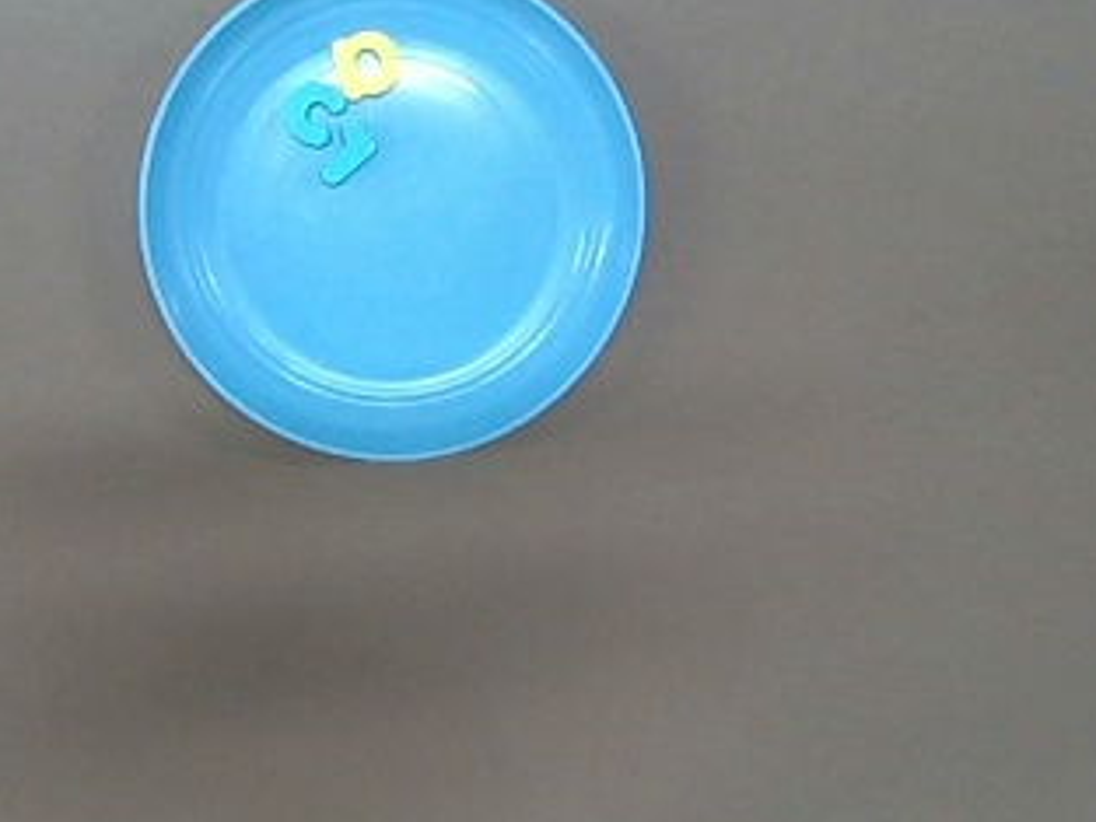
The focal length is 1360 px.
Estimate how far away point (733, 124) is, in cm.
55.2
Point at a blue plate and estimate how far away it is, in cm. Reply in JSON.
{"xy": [386, 218], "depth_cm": 54.9}
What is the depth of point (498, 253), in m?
0.554
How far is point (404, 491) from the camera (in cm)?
57.8
